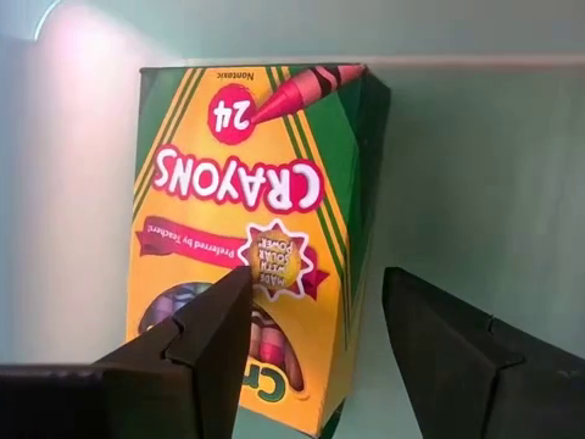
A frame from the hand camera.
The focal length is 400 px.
**Question:** What is the true 3D distance from pixel 507,234 to pixel 328,277?
**Answer:** Approx. 2.0 inches

**Question:** distance from pixel 177,37 to pixel 146,174?
**Answer:** Approx. 2.5 inches

**Question:** Which is the more distant of pixel 261,195 and pixel 177,37?
**Answer:** Pixel 177,37

**Question:** Using depth, how far is pixel 354,350 from pixel 450,211?
**Answer:** Approx. 2.0 inches

**Question:** closest to cam between pixel 354,350 and pixel 328,277?
**Answer:** Pixel 328,277

**Question:** At what distance from the camera does pixel 146,174 appear?
**Answer:** Approx. 4.7 inches

